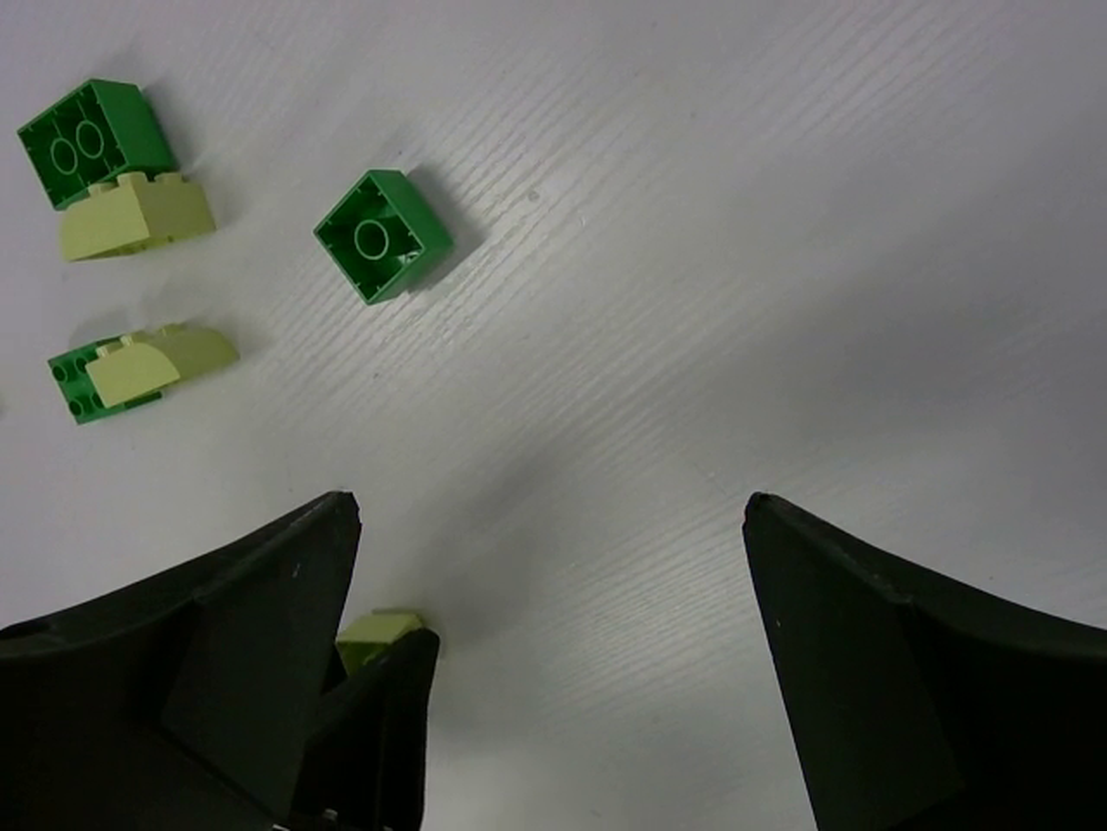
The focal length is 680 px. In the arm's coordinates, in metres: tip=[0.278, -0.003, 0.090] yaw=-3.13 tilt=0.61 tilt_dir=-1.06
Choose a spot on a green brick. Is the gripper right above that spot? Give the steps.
Green brick: pixel (101, 134)
Spot straight below the gripper: (638, 391)
Offset right in the image ≈ -0.196 m
Offset up in the image ≈ 0.087 m
Image right, in the arm's axes = (cos(yaw), sin(yaw)) = (cos(-3.13), sin(-3.13)) = (-1.000, -0.012)
Image up, in the arm's axes = (-sin(yaw), cos(yaw)) = (0.012, -1.000)
Move = offset right × image right + offset up × image up = -0.196 × (-1.000, -0.012) + 0.087 × (0.012, -1.000) = (0.197, -0.085) m
New position = tip + move = (0.278, -0.003) + (0.197, -0.085) = (0.475, -0.088) m
Distance to move = √(0.197² + (-0.085)²) = 0.215 m
Lined up (within 0.02 m)? 0.215 ≥ 0.02, so no
